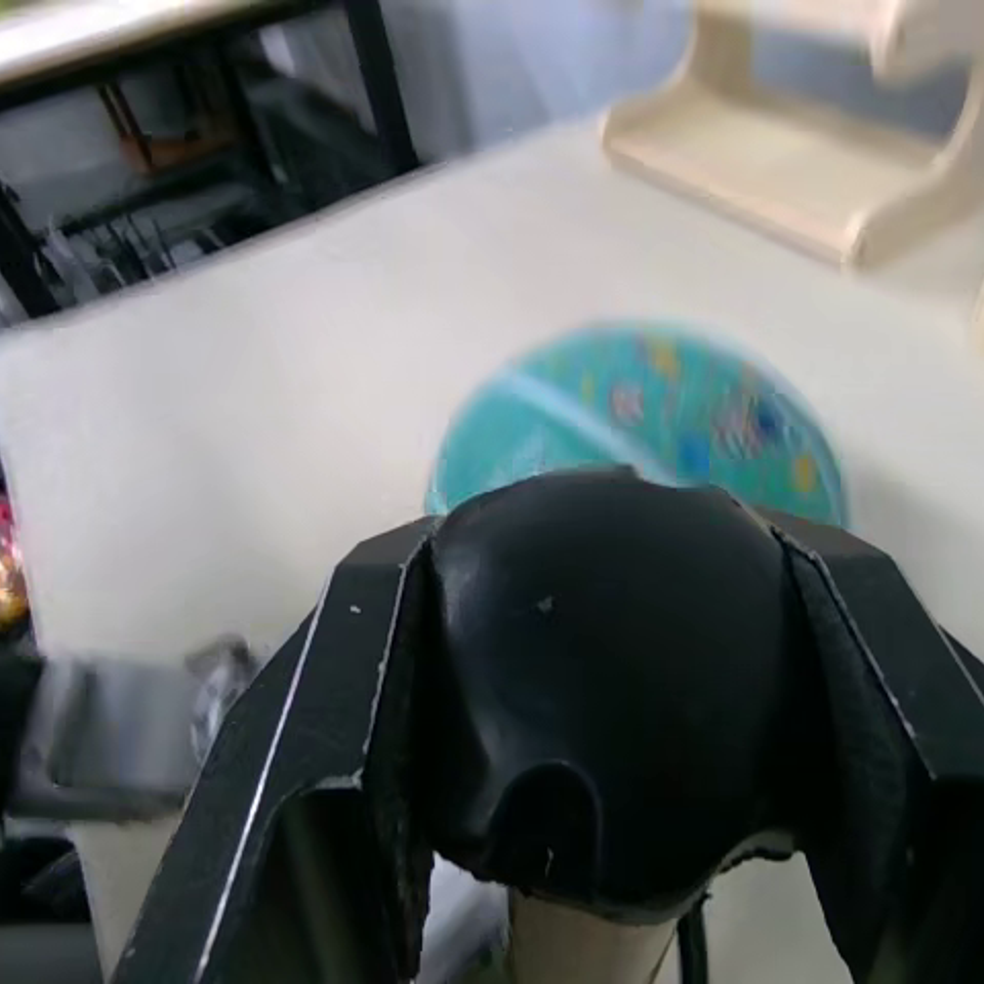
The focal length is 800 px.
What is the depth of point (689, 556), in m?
0.07
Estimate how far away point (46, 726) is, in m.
0.29
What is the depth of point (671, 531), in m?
0.07
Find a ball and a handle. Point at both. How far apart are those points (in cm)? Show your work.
Ball: pixel (636, 423), depth ≈ 29.1 cm
Handle: pixel (579, 948), depth ≈ 6.7 cm
Gap across the image ≈ 7.2 cm
Depth gap = 29.1 - 6.7 = 22.4 cm
Total distance = sqrt(gap across the image^2 + depth gap^2) = sqrt(7.2^2 + 22.4^2) = 23.5 cm
